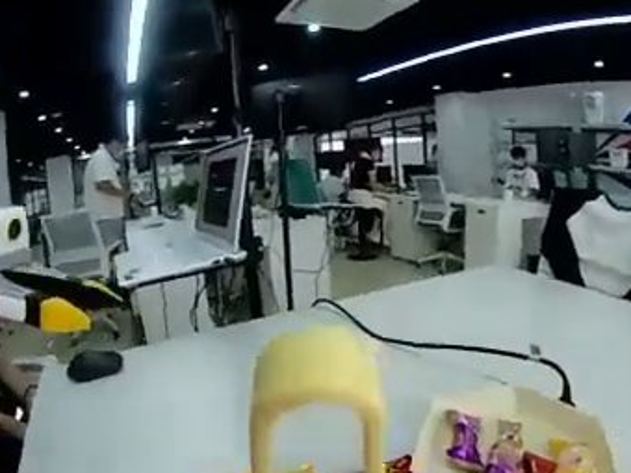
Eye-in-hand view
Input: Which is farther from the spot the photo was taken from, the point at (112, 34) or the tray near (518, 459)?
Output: point at (112, 34)
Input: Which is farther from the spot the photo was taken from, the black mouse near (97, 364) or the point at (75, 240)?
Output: point at (75, 240)
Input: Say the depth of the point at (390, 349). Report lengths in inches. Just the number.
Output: 22.9
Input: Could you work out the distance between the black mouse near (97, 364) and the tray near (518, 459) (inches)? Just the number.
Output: 23.3
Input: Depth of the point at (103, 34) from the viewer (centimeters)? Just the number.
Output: 318.5
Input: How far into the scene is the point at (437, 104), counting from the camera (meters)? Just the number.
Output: 5.614
